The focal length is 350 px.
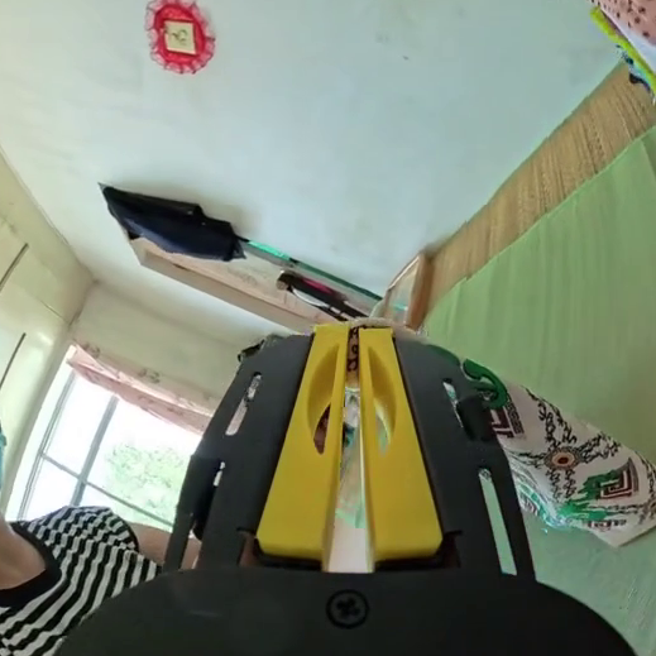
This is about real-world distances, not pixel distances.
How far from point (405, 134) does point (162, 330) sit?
10.729 ft

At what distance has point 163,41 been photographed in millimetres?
866

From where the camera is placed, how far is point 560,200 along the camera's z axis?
65.5 cm

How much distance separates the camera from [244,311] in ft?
9.185

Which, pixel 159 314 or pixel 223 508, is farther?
pixel 159 314

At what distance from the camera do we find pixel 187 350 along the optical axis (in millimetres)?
3521

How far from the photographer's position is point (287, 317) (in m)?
2.771

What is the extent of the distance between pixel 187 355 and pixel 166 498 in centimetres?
153.1

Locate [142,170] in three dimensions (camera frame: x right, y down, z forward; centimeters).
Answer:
(-93.1, -78.1, 153.0)

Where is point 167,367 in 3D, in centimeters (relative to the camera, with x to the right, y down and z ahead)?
(-166.2, 39.7, 343.7)

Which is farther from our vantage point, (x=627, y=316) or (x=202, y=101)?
(x=202, y=101)

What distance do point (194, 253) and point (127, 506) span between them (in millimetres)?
3040

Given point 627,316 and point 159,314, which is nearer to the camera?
point 627,316

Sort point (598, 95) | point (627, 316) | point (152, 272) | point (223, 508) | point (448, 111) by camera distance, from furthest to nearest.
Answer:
point (152, 272) > point (448, 111) > point (598, 95) > point (627, 316) > point (223, 508)

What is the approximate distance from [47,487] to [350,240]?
4.216 metres

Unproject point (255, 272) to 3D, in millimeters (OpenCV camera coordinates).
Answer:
(-444, -338, 2126)

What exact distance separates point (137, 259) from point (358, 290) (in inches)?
73.61

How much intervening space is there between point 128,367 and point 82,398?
781 millimetres

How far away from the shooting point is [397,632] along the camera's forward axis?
0.040 metres

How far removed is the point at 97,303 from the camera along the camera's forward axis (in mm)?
3393

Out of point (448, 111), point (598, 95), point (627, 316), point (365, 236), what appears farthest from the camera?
point (365, 236)

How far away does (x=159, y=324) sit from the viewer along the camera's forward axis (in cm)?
351.7

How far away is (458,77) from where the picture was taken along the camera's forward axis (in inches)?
29.48
